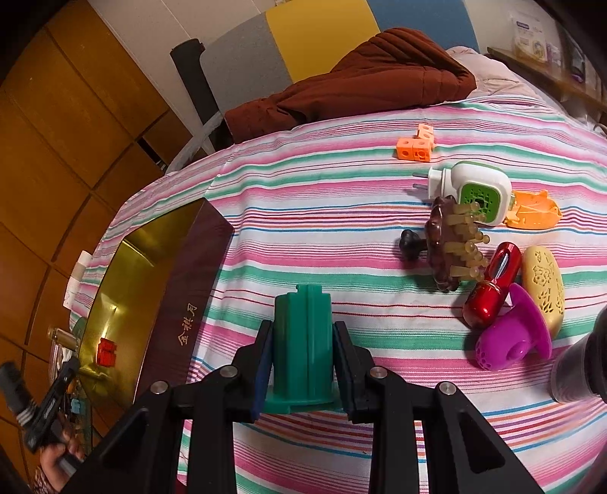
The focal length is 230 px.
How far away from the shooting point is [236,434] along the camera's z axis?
0.462 feet

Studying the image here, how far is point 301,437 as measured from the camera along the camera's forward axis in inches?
5.02

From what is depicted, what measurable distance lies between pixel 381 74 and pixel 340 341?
1.276ft

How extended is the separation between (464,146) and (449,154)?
33 millimetres

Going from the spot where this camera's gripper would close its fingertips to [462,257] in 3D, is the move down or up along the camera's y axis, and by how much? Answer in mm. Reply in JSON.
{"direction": "up", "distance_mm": 41}

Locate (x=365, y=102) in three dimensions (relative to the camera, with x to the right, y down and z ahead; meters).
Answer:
(0.100, -0.258, 0.293)

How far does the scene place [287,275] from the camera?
20.5 cm

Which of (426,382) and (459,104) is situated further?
(459,104)

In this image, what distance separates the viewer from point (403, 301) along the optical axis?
0.156m

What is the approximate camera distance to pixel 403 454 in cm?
4.0

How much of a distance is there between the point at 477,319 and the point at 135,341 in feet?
1.260

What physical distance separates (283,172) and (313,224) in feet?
0.372

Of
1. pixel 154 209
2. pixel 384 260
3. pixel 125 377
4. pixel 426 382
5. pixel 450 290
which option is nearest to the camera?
pixel 426 382

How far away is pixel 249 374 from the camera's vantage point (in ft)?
0.257

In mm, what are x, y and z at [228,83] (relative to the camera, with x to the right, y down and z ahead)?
(-313, -772, 730)

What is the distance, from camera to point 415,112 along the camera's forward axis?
0.270m

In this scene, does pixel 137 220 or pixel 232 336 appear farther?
pixel 137 220

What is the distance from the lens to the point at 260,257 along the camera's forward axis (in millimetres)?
224

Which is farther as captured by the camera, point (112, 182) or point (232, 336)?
point (112, 182)

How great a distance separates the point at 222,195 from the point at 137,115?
120.4 cm

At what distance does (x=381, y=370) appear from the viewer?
76mm

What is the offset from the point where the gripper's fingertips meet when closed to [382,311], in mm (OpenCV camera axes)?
(57, -4, 29)

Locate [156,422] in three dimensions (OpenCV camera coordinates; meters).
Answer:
(-0.043, 0.047, 0.048)

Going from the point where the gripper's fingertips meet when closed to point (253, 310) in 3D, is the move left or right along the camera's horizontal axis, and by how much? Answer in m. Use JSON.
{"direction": "left", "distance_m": 0.042}

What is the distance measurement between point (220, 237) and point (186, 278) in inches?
2.73

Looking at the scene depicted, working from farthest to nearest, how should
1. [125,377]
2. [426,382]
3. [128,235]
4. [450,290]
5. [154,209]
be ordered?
[154,209]
[128,235]
[125,377]
[450,290]
[426,382]

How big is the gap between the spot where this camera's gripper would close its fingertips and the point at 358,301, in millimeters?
58
